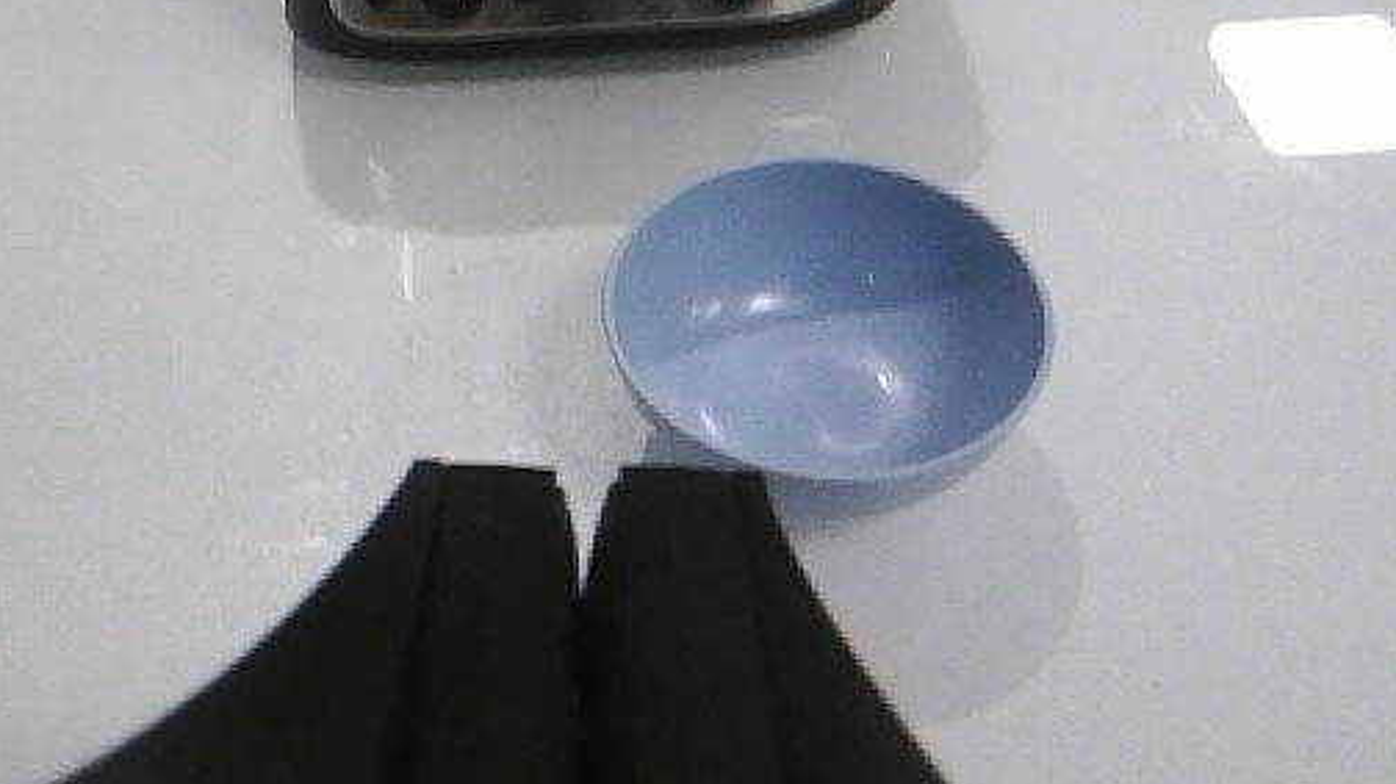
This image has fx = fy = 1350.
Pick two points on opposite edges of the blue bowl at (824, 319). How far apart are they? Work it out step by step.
Real size ≈ 13.4 cm
Opposite edges: (605, 288), (1049, 352)
Size in the image = √((1049 − 605)² + (352 − 288)²) = 449 px
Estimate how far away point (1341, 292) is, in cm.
48.1
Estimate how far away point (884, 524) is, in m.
0.42
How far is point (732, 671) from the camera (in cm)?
8.7
